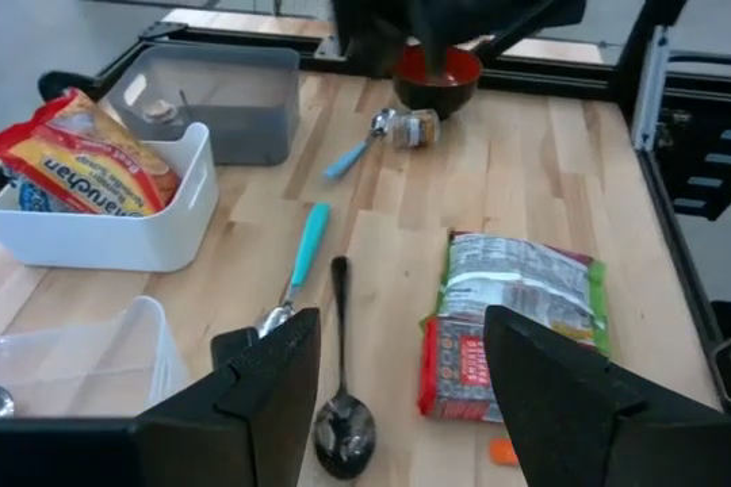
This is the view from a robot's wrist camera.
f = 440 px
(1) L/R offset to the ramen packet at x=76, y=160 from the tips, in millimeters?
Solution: Something like 260mm left.
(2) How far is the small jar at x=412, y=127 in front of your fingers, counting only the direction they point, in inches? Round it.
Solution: Still 18in.
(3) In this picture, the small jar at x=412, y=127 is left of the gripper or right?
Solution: Going by the photo, right.
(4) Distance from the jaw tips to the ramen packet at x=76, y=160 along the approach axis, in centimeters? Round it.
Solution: Around 28cm forward.
